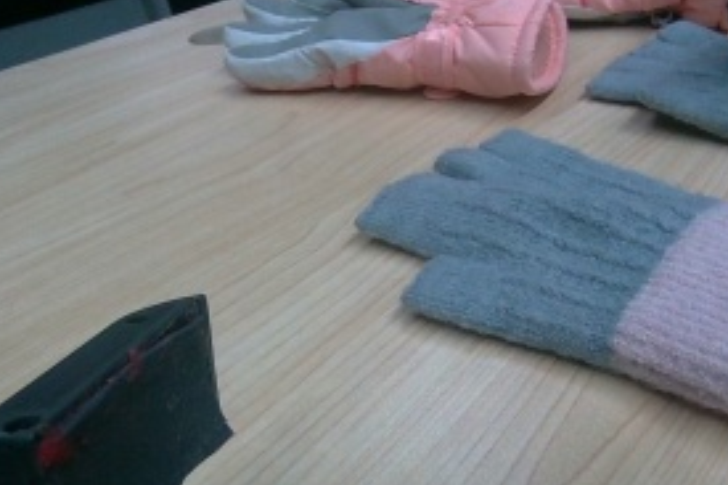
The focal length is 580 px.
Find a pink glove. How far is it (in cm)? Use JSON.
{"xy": [469, 38], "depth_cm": 27.9}
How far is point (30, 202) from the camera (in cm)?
26.0
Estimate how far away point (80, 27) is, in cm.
140.4
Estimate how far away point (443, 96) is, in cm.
30.6
